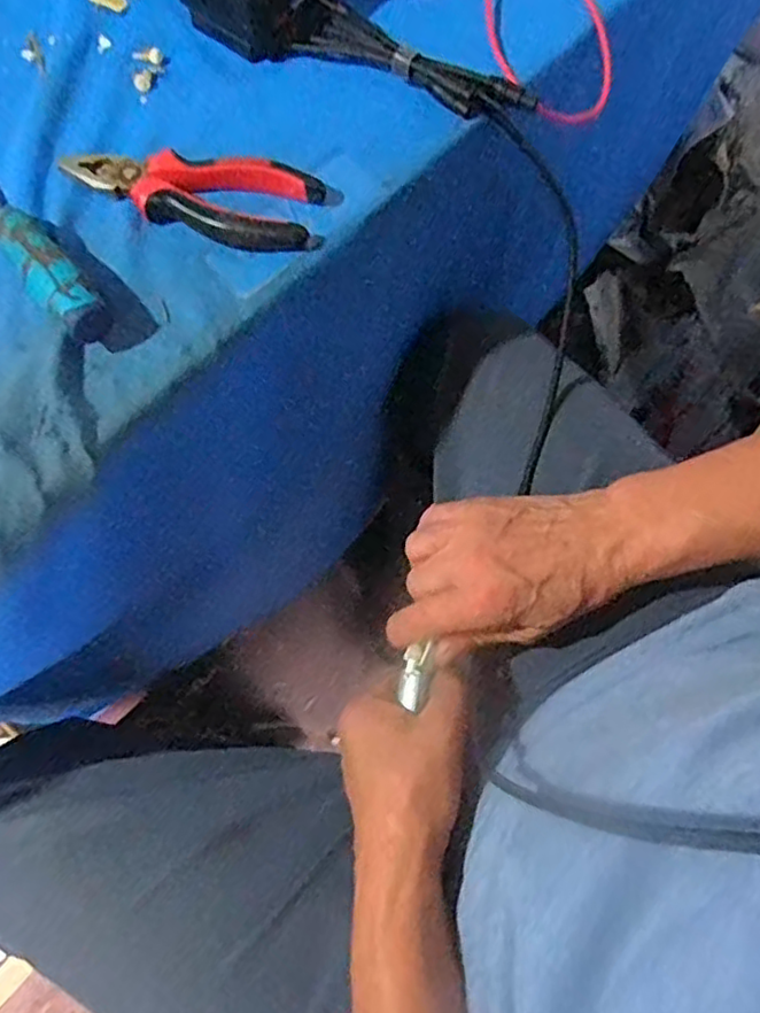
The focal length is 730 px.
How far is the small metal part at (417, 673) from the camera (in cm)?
41.1
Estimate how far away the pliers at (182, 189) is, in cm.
43.0
